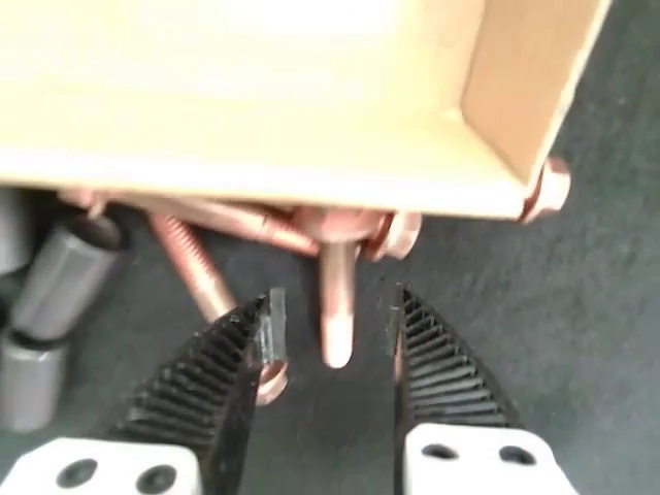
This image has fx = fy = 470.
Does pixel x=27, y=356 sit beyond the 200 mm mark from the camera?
no

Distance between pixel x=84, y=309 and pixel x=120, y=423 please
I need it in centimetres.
5.5

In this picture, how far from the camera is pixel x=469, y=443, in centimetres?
7.6

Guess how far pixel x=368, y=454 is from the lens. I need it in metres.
0.153

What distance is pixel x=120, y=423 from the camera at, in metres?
0.081

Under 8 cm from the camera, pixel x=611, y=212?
no

